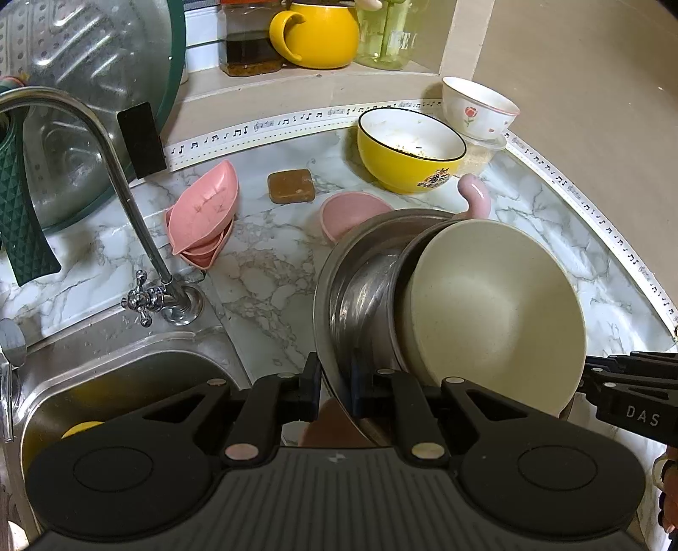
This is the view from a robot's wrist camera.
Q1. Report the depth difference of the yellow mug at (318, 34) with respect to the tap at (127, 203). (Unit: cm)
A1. Around 10.9 centimeters

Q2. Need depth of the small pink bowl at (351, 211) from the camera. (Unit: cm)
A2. Around 26.6 centimeters

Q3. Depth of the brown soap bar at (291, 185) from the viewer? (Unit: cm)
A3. Around 34.9 centimeters

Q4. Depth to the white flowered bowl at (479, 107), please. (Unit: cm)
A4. Around 31.7 centimeters

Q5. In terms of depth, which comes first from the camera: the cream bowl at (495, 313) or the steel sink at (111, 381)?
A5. The cream bowl

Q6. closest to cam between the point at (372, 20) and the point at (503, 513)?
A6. The point at (503, 513)

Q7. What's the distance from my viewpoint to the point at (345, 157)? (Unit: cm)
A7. Around 40.4 centimeters

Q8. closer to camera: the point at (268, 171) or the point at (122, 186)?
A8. The point at (122, 186)

